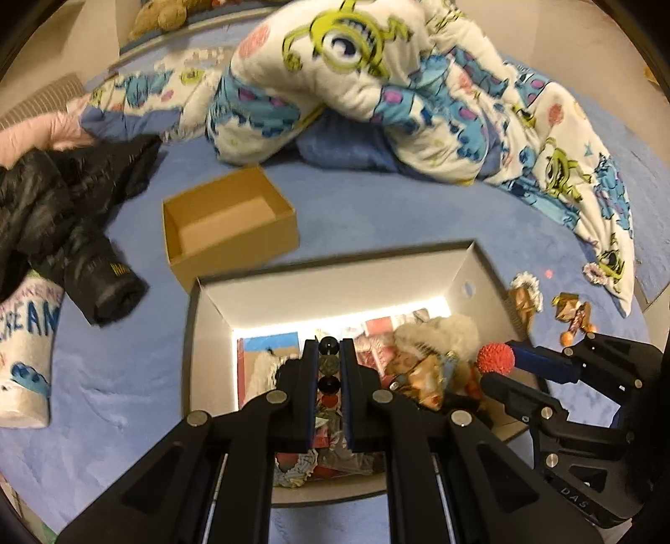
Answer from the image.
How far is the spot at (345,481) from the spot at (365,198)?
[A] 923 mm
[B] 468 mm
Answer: B
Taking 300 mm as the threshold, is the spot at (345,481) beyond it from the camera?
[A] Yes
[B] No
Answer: B
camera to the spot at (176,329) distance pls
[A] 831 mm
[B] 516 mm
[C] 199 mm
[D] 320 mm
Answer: D
